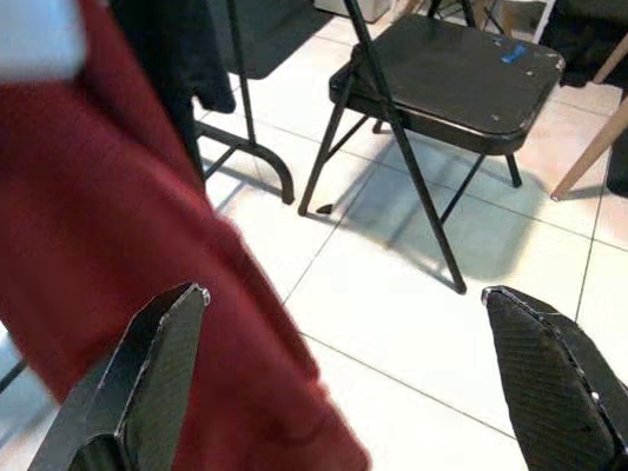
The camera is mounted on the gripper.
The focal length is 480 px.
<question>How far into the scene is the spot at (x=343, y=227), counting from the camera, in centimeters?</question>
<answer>113.4 centimeters.</answer>
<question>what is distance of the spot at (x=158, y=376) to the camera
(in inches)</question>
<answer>3.1 inches.</answer>
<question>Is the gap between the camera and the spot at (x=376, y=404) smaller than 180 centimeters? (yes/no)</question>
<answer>Yes.</answer>
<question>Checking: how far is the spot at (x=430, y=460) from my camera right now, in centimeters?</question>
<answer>79.8 centimeters.</answer>
